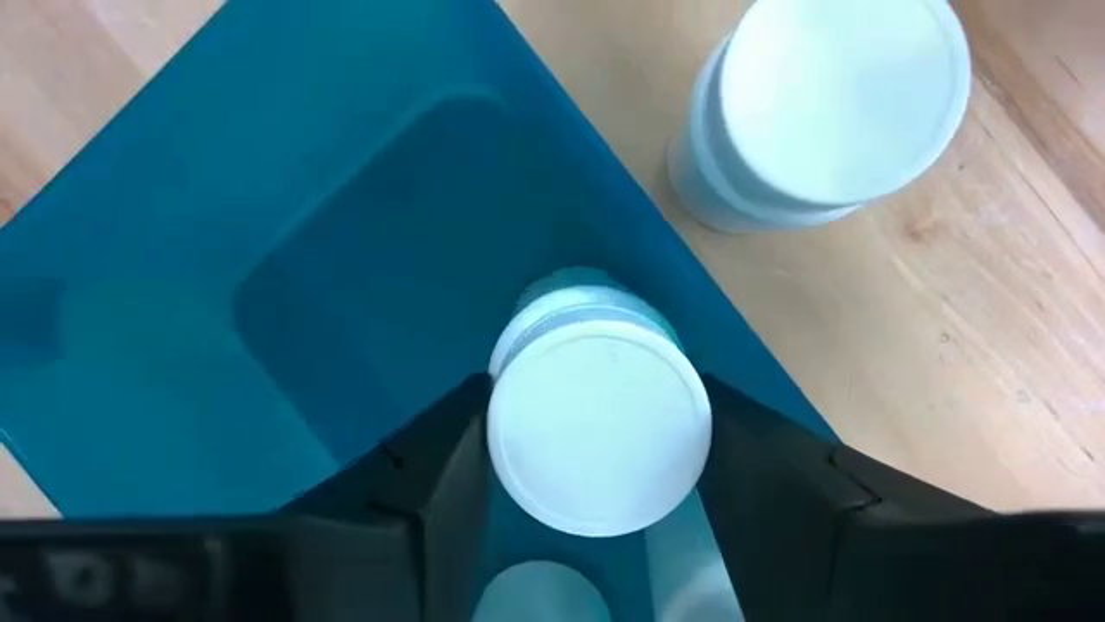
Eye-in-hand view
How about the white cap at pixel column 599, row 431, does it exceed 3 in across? No
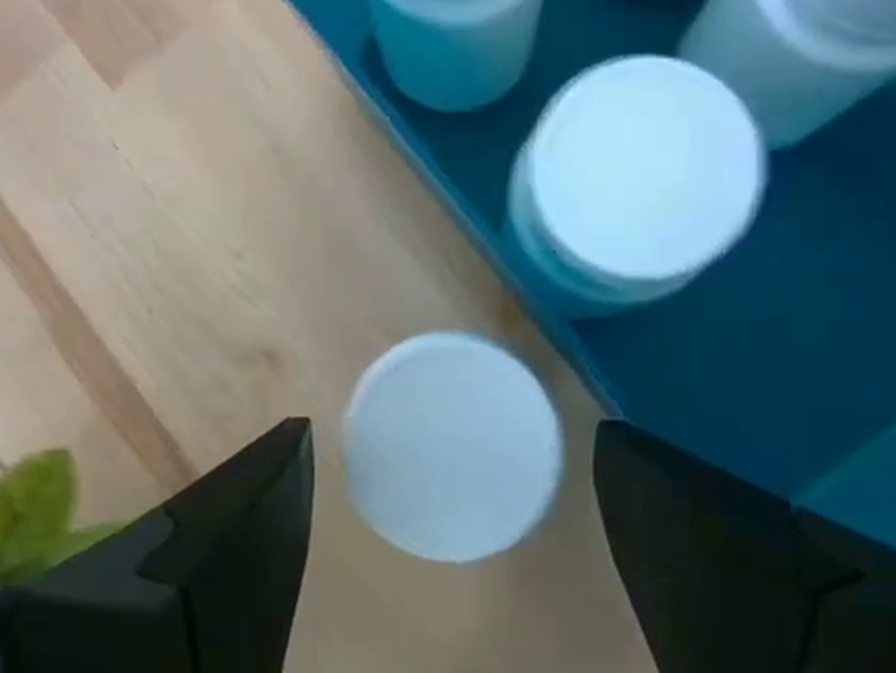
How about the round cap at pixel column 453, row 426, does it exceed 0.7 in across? Yes
